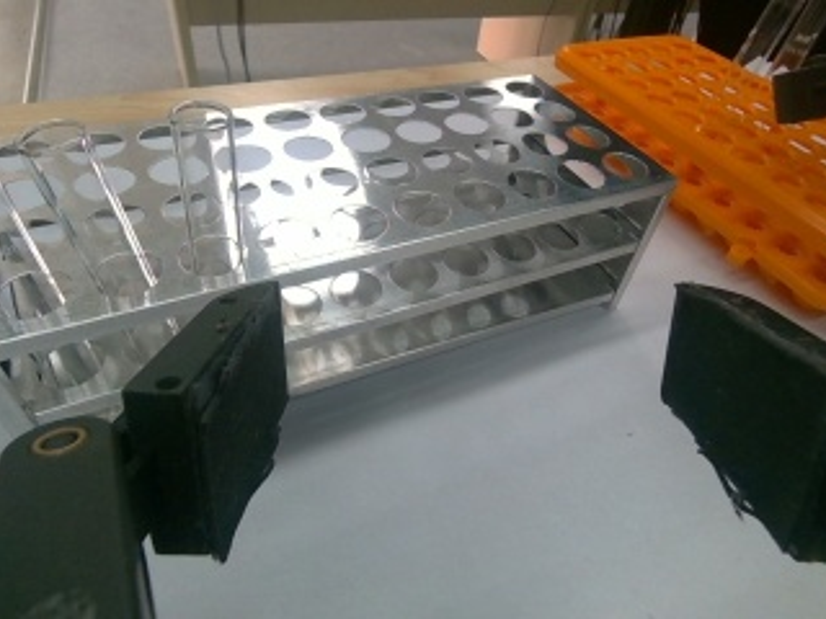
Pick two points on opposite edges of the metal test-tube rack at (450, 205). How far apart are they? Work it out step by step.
Actual size ≈ 11.6 cm
Opposite edges: (291, 104), (327, 385)
Size in the image = √((327 − 291)² + (385 − 104)²) = 283 px
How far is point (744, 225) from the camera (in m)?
0.302
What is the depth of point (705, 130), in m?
0.315
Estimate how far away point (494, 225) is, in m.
0.192
